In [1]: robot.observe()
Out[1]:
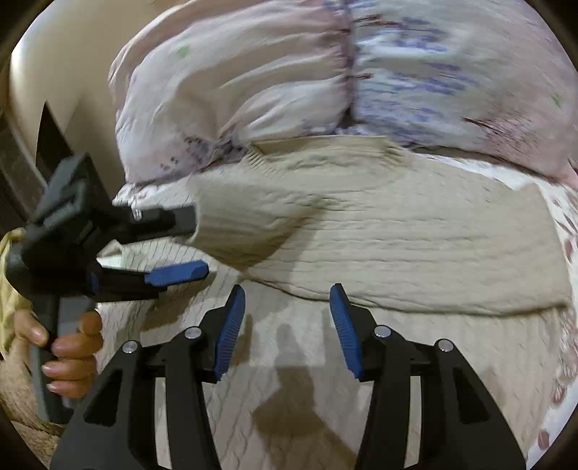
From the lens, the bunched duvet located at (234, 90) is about 9.7 inches away.
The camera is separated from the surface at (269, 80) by 9.2 inches.
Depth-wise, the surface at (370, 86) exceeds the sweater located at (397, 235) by 2.2 inches.
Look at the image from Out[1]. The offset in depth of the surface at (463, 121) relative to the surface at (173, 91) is -2.2 inches.
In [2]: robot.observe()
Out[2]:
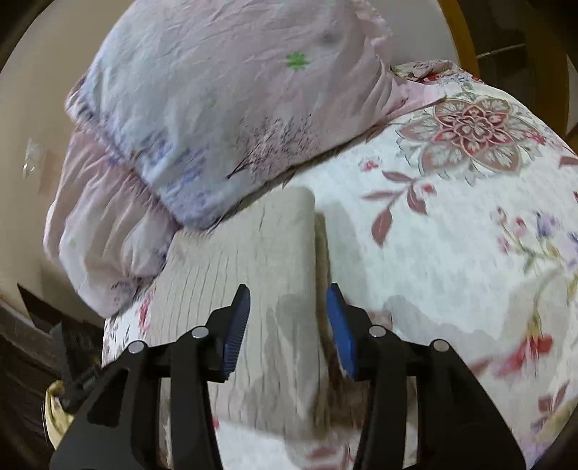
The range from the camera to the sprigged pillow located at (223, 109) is 8.6 inches.
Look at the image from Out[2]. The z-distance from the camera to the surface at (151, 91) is 7.4 inches.
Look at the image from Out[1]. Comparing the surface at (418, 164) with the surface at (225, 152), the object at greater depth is the surface at (225, 152).
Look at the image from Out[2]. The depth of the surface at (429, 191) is 6.6 inches.
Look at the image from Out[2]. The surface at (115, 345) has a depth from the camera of 14.6 inches.
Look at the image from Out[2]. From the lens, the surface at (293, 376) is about 4.1 inches away.
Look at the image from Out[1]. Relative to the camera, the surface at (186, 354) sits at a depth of 2.5 inches.
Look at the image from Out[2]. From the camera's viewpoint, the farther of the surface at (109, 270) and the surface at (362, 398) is the surface at (109, 270).
